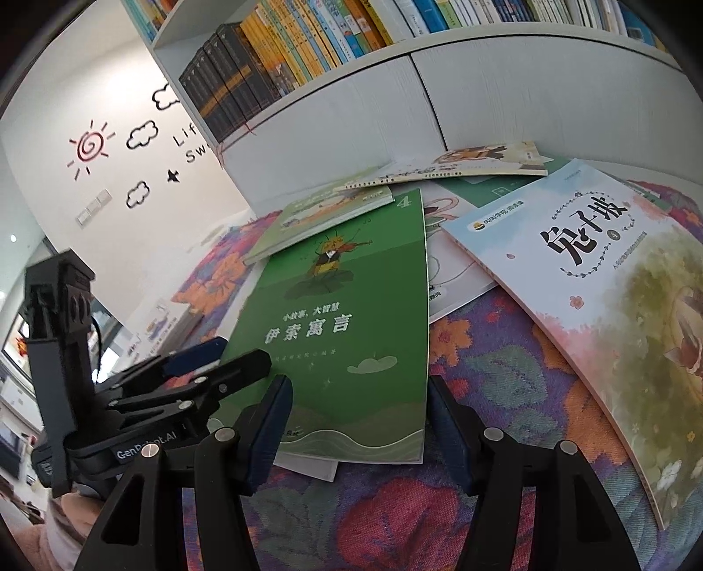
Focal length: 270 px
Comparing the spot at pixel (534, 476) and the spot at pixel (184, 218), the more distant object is the spot at pixel (184, 218).
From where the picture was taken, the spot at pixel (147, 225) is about 1173 millimetres away.
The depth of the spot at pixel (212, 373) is 126 millimetres.
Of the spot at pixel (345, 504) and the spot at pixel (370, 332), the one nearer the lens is the spot at pixel (345, 504).
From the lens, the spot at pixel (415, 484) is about 94 millimetres away.
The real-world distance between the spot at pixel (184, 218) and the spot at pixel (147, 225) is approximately 252 millimetres.
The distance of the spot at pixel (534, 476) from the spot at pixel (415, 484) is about 52 millimetres.
